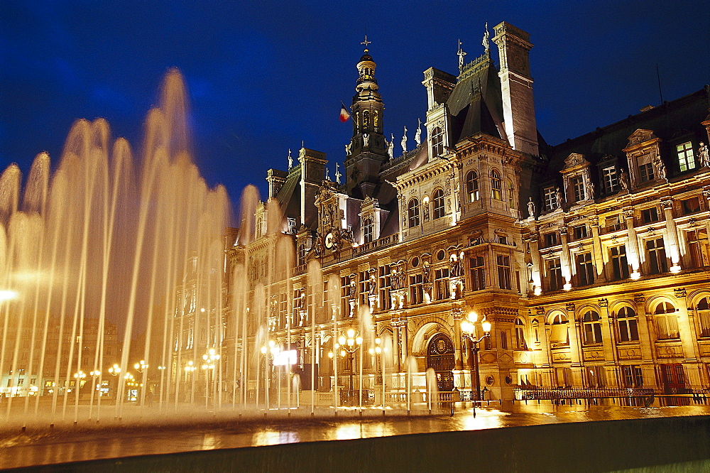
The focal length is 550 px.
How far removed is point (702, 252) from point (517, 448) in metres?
27.0

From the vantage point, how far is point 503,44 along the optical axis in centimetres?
4462

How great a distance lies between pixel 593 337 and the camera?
35.5 m

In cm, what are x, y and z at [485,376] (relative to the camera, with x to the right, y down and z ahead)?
(875, 932, 3659)

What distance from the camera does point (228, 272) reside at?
2881 inches

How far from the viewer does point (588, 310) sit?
35938mm

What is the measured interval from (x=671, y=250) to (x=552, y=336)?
31.5ft

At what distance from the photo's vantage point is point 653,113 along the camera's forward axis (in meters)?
36.6

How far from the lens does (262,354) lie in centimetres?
6425

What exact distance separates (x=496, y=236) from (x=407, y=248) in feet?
29.5

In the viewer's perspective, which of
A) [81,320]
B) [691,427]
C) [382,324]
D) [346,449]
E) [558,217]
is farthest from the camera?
[382,324]

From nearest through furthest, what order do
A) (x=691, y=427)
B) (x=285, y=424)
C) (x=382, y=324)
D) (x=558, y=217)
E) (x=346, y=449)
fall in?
1. (x=346, y=449)
2. (x=691, y=427)
3. (x=285, y=424)
4. (x=558, y=217)
5. (x=382, y=324)

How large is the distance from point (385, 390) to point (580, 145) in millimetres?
24325

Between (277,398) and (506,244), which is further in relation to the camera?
(277,398)

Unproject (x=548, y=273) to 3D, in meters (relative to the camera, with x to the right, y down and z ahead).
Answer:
(13.62, 2.62, 38.56)

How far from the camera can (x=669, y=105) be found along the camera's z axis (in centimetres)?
3566

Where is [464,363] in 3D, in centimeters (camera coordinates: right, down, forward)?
(762, 885, 3803)

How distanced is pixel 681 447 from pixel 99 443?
43.6 feet

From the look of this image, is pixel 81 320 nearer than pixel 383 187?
Yes

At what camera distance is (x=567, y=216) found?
37.9 m

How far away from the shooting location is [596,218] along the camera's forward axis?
36.2 metres

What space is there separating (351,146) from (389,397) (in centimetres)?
3126

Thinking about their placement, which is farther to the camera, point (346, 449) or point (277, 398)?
point (277, 398)
